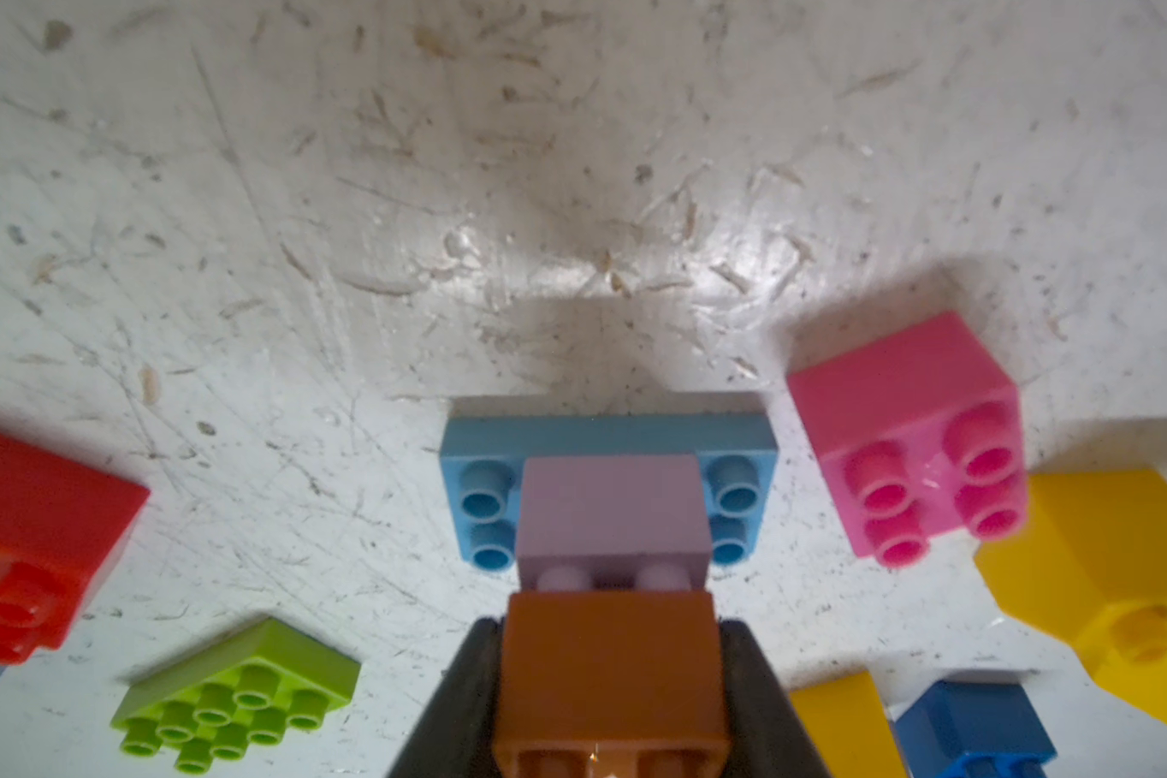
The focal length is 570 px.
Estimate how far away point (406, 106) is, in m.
0.08
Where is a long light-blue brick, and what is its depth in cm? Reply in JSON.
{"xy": [477, 477], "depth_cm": 10.5}
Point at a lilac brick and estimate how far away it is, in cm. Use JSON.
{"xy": [611, 516], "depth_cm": 9.3}
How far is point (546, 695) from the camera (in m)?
0.07
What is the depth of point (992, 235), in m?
0.09
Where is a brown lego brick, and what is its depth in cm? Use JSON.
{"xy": [615, 688], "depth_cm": 7.3}
